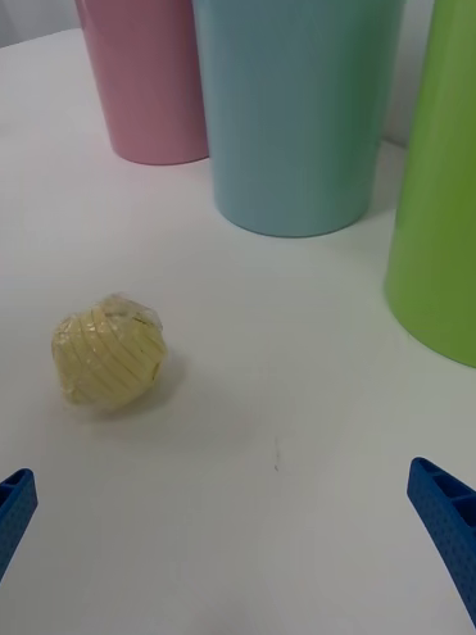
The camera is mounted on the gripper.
Question: I wonder if pixel (285, 634) is further away from the camera than pixel (91, 472). Reply YES or NO.
Answer: NO

Question: I wonder if pixel (146, 570) is further away from the camera than pixel (5, 153). Reply YES or NO.
Answer: NO

Question: I wonder if pixel (203, 211) is further away from the camera than pixel (10, 51). Reply YES or NO.
Answer: NO

